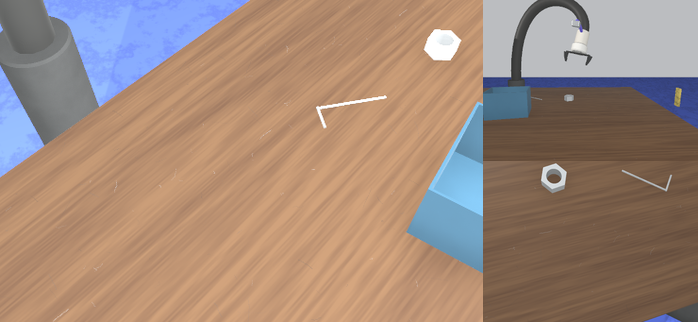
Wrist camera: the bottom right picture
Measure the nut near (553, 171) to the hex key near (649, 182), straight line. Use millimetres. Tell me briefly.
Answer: Around 146mm, point to point.
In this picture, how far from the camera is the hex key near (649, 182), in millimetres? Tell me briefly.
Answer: Roughly 311mm from the viewpoint.
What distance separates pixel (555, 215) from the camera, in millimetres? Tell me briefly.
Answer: It's roughly 284mm from the lens.
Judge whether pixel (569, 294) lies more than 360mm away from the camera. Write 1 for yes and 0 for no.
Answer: 0
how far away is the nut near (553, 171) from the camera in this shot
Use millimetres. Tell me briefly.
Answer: Its depth is about 280mm.
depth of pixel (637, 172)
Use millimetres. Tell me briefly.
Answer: The depth is 312mm.
